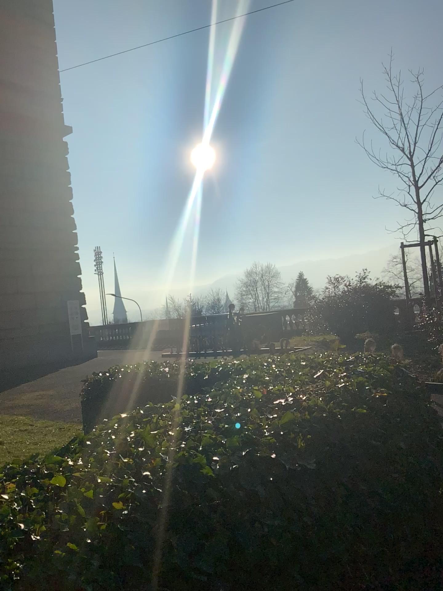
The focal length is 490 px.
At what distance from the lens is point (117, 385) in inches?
180

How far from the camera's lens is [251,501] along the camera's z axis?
1485 mm

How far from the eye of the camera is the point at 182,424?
6.25ft

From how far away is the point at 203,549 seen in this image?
1.25m

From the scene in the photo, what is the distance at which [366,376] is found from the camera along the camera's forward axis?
278cm

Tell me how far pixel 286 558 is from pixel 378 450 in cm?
87

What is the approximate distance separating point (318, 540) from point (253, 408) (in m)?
0.56

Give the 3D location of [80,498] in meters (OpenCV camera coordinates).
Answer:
(-0.36, 0.54, 1.25)

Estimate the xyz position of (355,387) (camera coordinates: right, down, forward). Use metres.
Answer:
(0.69, 0.51, 2.52)

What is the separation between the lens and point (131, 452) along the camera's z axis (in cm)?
164

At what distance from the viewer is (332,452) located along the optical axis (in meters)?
1.95

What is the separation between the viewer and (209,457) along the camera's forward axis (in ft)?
5.29

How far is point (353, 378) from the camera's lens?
106 inches

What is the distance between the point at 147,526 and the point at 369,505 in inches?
40.2

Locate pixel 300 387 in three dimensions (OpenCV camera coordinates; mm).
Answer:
(386, 479, 2381)
